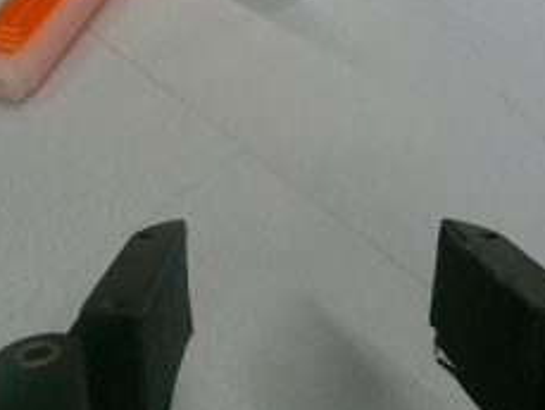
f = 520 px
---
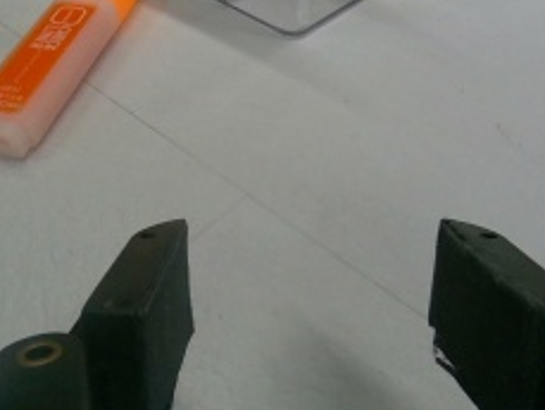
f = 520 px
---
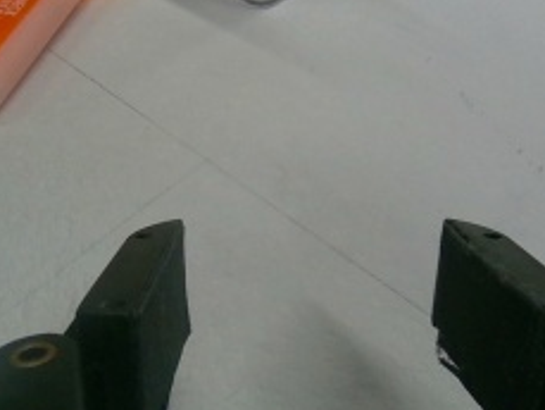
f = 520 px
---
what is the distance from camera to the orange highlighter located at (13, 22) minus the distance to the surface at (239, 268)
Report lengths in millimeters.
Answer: 42 mm
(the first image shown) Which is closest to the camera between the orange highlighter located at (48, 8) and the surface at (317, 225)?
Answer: the surface at (317, 225)
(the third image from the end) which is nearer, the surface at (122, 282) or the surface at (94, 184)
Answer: the surface at (122, 282)
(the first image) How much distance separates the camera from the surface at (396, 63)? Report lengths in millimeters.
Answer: 200 mm
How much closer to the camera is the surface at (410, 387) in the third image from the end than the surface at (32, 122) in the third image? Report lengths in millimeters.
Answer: 53 mm
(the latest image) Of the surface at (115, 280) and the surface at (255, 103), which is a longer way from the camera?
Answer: the surface at (255, 103)
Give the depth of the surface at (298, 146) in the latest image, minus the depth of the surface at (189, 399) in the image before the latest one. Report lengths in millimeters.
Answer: 49 mm
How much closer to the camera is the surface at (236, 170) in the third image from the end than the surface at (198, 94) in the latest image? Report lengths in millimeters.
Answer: 27 mm
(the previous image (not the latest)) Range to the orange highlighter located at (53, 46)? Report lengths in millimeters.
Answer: 192 mm
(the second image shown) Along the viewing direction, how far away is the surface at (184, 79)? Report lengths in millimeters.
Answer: 208 mm
